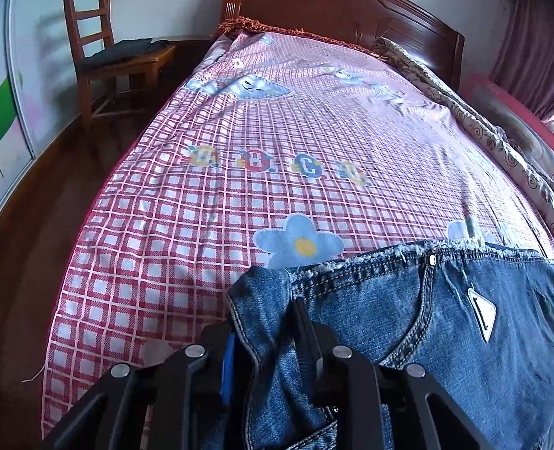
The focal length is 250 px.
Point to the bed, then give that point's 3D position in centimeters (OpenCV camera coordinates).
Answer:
(167, 226), at (-6.8, 0.0, 14.4)

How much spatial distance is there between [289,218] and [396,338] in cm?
10.5

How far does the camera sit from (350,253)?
163 millimetres

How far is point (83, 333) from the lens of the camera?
0.087 meters

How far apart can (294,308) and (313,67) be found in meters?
0.714

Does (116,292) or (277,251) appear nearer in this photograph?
(116,292)

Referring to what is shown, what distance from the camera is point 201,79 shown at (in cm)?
35.6

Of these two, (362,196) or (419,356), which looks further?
(362,196)

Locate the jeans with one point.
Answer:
(464,362)

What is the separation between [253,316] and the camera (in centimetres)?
9.6

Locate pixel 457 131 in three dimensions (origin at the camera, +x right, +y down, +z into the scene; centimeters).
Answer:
(63.9, -34.6, 65.5)

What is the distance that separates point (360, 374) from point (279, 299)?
0.174 feet

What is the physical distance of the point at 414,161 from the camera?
12.14 inches

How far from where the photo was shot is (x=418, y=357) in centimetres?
10.6

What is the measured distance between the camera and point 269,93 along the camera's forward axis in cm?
36.4

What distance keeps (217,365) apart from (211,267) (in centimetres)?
7.1

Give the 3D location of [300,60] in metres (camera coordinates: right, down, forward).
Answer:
(0.080, -0.517, 0.646)

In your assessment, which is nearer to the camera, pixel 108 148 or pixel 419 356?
pixel 419 356

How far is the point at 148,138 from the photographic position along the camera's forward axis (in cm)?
20.5
